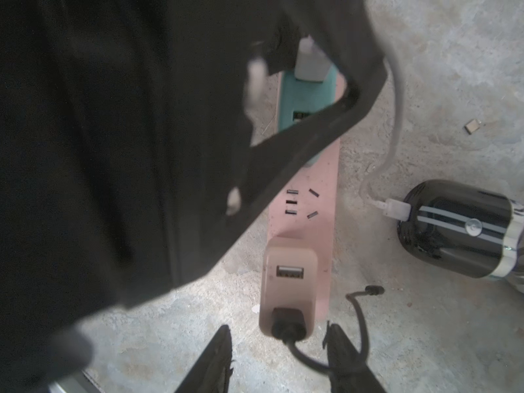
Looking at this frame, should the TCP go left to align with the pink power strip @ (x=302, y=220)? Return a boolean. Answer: False
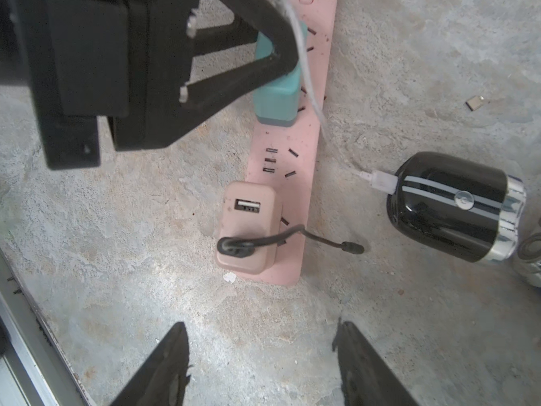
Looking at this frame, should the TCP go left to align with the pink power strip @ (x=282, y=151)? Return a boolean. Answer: False
